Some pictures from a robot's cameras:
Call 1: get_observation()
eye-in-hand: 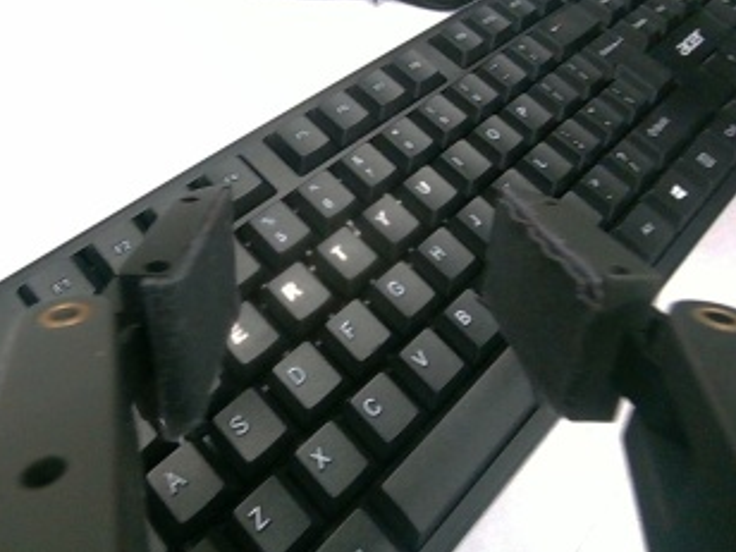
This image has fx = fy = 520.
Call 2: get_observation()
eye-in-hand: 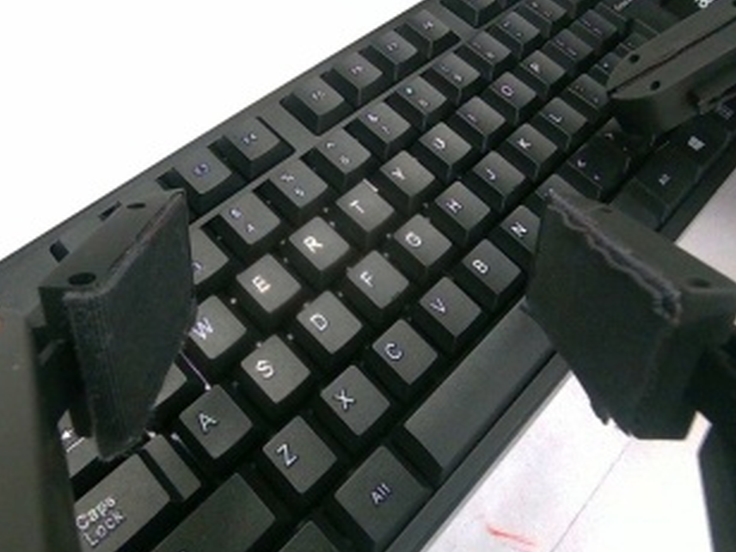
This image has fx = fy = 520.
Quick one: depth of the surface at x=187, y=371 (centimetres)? 12.6
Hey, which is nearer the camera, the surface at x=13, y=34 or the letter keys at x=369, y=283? letter keys at x=369, y=283
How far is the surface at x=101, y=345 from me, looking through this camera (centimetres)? 7.2
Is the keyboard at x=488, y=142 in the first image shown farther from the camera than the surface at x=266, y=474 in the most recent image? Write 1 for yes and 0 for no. 1
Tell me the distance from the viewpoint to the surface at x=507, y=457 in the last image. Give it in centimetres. 14.9
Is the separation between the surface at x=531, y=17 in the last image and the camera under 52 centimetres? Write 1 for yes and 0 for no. 1
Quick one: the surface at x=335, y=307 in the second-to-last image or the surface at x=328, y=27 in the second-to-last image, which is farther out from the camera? surface at x=328, y=27 in the second-to-last image
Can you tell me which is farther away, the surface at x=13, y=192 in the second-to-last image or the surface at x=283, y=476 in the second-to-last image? surface at x=13, y=192 in the second-to-last image
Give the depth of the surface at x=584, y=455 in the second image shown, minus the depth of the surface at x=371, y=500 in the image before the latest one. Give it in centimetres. 2.8
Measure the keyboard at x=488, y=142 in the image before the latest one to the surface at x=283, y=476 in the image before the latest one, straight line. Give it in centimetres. 12.7
